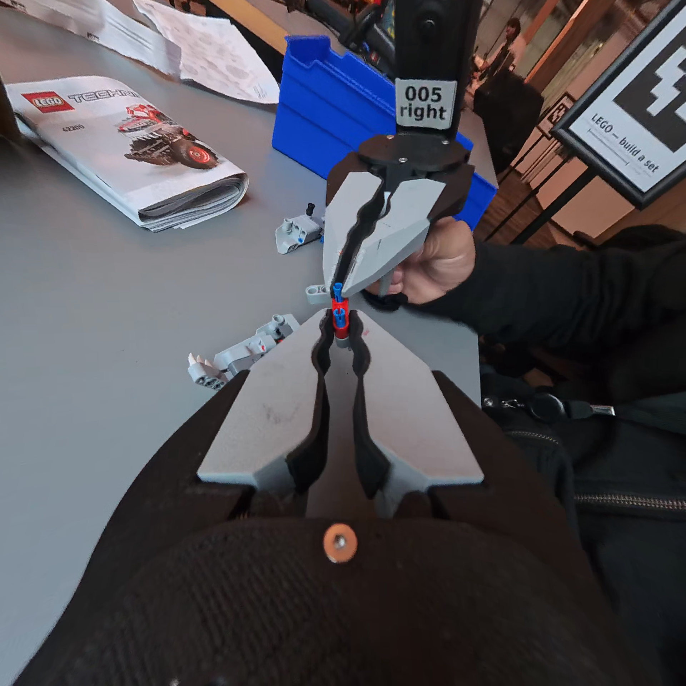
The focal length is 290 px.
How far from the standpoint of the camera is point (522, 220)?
3.778 m

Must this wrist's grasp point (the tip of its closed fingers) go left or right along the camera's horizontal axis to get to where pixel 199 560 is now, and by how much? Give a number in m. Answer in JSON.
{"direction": "left", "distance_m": 0.024}

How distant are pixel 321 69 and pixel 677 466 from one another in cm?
47.0

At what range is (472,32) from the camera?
15.4cm

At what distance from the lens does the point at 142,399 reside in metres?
0.143

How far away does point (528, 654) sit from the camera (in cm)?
3.9

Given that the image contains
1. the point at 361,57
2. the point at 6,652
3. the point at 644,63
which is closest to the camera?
the point at 6,652

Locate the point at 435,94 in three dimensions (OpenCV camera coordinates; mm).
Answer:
(59, -160, 185)

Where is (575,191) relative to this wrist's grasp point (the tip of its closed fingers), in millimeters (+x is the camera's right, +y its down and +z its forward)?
(527, -329, 500)

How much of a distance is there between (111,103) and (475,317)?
37.4 cm

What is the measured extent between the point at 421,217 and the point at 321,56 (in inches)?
17.42

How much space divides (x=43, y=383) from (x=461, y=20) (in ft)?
0.886

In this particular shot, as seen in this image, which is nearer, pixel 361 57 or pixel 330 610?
pixel 330 610

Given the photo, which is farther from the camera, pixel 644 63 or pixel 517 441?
pixel 644 63

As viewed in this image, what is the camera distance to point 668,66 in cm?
49.8

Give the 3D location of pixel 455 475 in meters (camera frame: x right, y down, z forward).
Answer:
(0.025, 0.030, 0.065)

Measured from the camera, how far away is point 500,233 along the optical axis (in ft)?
10.319

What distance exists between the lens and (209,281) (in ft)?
0.668

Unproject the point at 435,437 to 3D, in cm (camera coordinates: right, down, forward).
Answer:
(2.4, 2.4, 7.3)

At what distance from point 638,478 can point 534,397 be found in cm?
8.9

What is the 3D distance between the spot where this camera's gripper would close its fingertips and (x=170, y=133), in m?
0.219

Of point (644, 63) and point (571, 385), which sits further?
point (644, 63)

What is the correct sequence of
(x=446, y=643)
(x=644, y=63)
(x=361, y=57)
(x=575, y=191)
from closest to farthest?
(x=446, y=643) → (x=644, y=63) → (x=575, y=191) → (x=361, y=57)

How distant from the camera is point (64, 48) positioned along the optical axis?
11.15 inches

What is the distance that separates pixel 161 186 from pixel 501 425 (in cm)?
34.0

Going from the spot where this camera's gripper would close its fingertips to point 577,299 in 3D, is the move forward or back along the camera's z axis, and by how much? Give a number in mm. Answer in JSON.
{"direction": "forward", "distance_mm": 136}

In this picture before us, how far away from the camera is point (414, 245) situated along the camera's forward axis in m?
0.159
